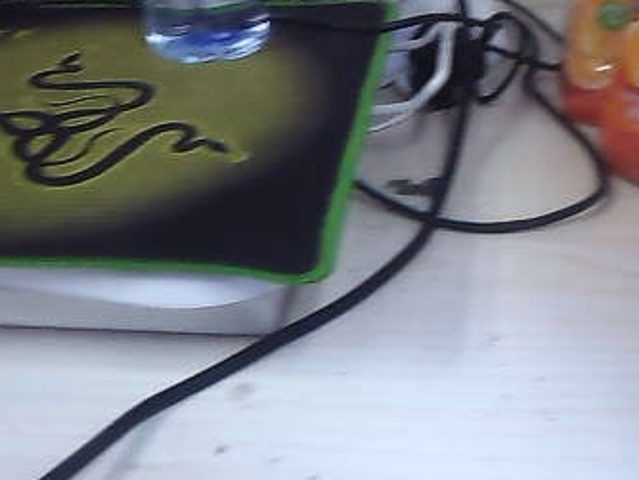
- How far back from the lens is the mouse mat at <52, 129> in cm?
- 36.9 cm
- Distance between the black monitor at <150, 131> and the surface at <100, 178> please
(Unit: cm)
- not in the image
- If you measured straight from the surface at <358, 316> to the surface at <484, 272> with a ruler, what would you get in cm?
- 6.3 cm
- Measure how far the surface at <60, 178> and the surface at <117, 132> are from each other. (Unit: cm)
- 3.8 cm
